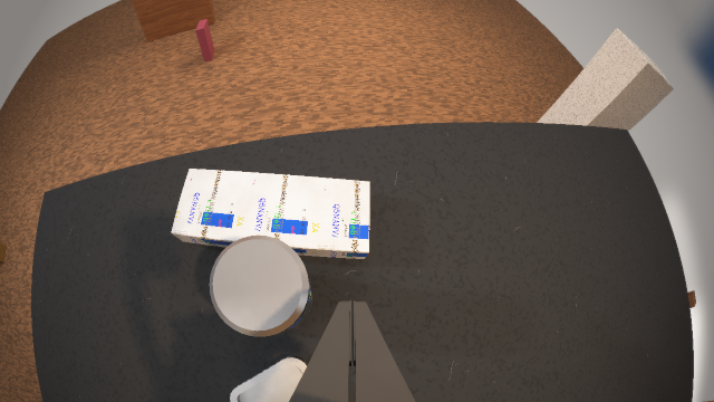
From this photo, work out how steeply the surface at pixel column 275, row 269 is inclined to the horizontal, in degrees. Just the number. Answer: 0
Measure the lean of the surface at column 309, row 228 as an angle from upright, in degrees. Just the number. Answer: 90
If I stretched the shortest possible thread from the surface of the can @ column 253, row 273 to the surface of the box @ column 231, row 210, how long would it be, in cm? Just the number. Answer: 1.6
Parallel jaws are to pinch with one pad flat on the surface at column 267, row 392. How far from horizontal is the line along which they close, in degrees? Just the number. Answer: 90
